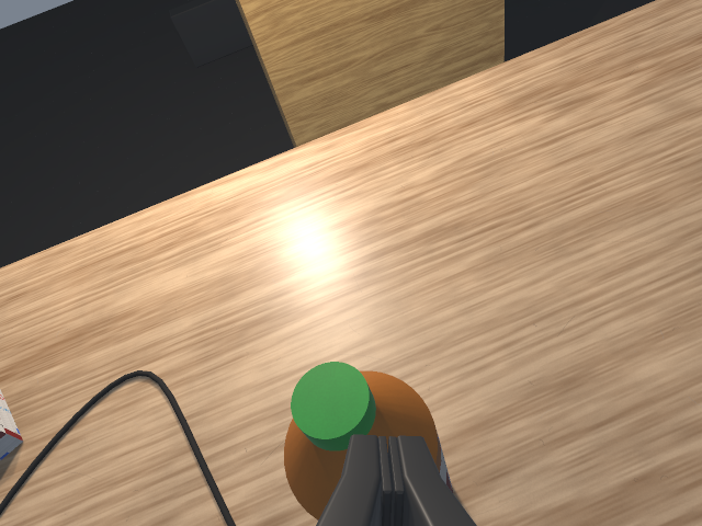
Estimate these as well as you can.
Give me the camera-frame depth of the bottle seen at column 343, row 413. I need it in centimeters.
17.5 cm.
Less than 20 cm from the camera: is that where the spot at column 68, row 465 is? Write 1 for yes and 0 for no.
0
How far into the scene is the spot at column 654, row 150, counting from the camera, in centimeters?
Close to 43.1 cm.
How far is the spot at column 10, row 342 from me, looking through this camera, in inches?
18.5 in, roughly.
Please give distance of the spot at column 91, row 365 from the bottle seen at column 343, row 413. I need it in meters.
My estimate is 0.340 m.
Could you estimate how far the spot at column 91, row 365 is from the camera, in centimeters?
About 42.7 cm from the camera.
